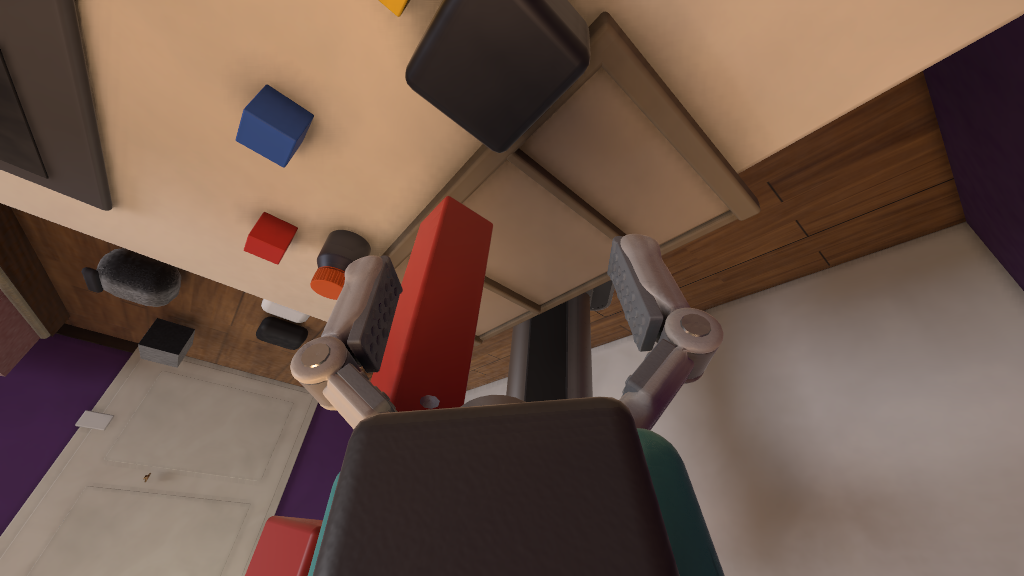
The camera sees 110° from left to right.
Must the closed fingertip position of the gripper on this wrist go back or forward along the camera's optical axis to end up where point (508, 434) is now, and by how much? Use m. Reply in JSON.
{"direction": "back", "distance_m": 0.082}

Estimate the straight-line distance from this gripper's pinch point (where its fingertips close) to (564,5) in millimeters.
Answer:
265

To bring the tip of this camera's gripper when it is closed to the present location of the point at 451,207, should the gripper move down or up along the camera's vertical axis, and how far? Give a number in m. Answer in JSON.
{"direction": "up", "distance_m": 0.031}

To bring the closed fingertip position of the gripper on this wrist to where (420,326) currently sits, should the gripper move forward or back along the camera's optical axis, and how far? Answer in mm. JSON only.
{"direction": "forward", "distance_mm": 22}

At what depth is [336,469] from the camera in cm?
388.3

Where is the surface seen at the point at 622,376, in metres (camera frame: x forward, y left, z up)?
(2.187, -0.667, -0.534)

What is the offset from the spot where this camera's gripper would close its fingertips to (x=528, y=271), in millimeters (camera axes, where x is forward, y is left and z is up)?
(470, -30, 18)

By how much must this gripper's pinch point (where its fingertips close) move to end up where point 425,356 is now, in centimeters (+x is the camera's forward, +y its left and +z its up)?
(1.9, 3.0, -3.5)

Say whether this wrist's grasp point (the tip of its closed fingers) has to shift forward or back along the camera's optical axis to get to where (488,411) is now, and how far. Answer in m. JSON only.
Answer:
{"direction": "back", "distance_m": 0.080}

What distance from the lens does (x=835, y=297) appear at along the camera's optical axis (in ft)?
5.007

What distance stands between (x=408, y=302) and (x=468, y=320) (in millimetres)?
27

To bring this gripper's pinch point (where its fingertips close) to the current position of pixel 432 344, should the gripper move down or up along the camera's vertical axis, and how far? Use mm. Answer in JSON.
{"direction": "down", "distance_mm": 31}

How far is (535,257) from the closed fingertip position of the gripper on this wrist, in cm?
44.2

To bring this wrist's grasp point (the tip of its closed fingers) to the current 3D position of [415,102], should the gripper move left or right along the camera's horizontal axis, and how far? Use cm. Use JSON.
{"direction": "left", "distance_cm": 9.9}

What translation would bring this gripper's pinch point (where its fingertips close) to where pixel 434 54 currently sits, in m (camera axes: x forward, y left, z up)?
(0.158, 0.056, 0.170)

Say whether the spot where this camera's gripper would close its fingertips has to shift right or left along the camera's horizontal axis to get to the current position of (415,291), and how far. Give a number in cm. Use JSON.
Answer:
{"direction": "left", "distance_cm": 3.8}

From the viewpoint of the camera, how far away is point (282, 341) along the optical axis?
8.389ft

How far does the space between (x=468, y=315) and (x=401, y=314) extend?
28 mm

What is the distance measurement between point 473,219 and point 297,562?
14.5 cm

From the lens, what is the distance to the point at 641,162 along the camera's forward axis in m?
0.403
